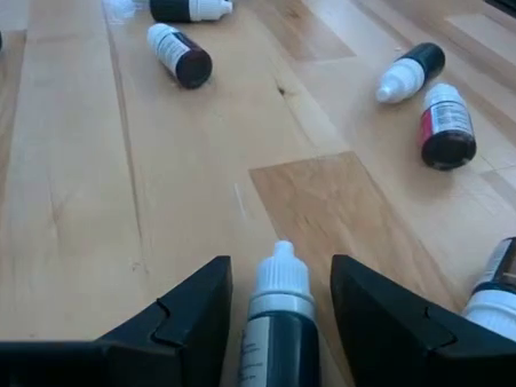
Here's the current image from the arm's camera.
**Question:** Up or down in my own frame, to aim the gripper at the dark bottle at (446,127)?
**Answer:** Up.

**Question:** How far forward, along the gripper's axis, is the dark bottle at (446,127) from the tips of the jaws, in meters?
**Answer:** 0.045 meters.

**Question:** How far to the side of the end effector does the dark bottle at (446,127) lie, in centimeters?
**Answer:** Right 6.4 centimeters.

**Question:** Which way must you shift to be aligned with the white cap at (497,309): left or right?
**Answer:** Right.

